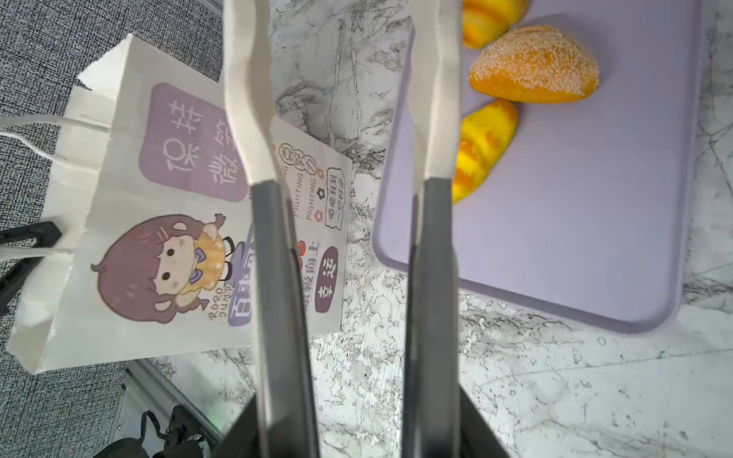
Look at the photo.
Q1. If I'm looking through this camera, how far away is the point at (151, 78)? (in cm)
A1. 21.7 centimetres

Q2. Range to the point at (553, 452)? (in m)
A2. 0.284 metres

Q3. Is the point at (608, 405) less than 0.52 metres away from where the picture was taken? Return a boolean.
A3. true

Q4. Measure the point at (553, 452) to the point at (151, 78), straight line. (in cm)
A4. 41.1 centimetres

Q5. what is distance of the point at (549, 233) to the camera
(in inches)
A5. 11.7 inches

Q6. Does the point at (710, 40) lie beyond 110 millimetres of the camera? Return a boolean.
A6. true

